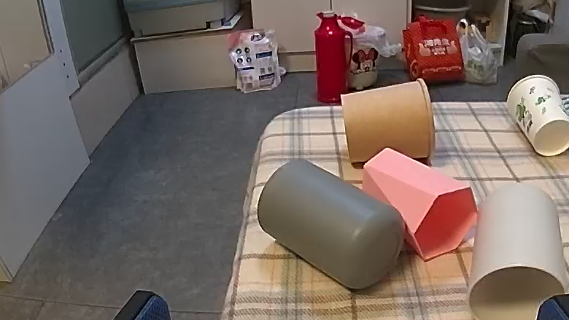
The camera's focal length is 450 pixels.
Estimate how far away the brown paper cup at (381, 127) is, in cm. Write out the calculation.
Physical span ≈ 8.8 cm
Edge pixels: (345, 132), (433, 121)
Apparent span = √((433 - 345)² + (132 - 121)²) = 89 px
Depth = focal length · physical span / apparent span = 450 · 8.8 / 89 = 44.5 cm
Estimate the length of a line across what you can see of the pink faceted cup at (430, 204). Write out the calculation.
Physical span ≈ 11.0 cm
Edge pixels: (383, 149), (463, 242)
Apparent span = √((463 - 383)² + (242 - 149)²) = 123 px
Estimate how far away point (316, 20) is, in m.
1.928
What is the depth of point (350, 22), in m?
1.652
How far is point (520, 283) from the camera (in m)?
0.306
